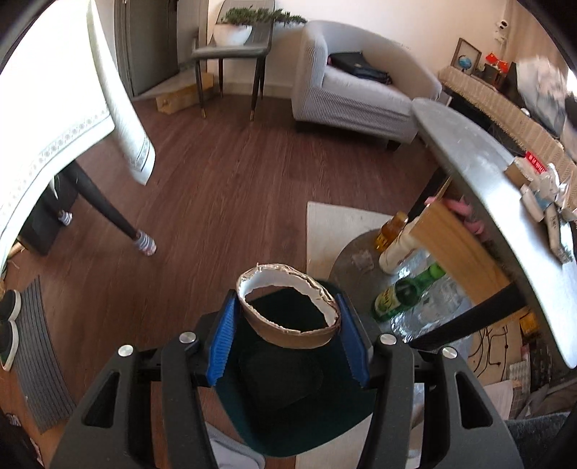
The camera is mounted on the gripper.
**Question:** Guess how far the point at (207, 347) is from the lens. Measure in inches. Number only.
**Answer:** 2.8

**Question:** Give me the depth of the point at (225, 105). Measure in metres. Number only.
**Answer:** 1.237

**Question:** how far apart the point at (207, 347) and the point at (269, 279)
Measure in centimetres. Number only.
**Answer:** 6.4

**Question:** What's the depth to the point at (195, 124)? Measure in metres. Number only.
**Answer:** 1.069

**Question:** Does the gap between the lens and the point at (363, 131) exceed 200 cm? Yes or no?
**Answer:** No.

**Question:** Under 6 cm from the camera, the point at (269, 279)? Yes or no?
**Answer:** No.

